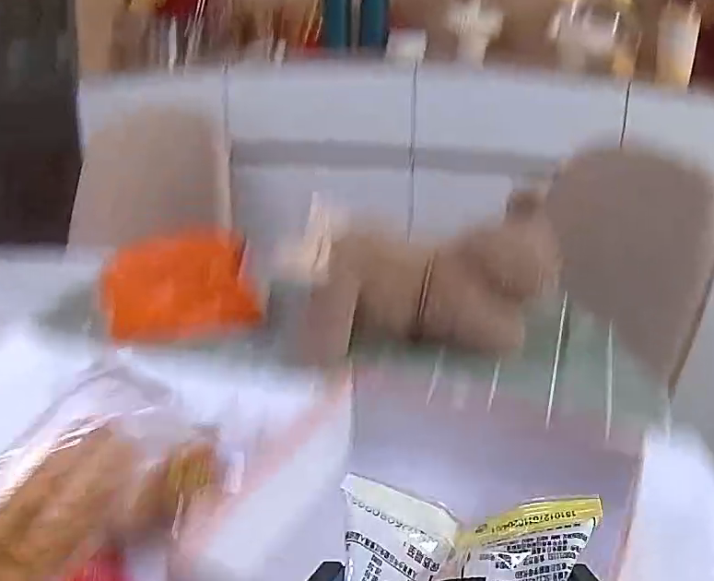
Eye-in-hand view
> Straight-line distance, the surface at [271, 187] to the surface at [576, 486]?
120.1cm
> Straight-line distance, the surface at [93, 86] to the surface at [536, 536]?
166.3cm
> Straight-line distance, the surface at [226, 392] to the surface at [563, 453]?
28.4cm
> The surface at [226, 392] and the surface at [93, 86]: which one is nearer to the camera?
the surface at [226, 392]
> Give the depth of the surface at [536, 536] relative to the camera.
12.2cm
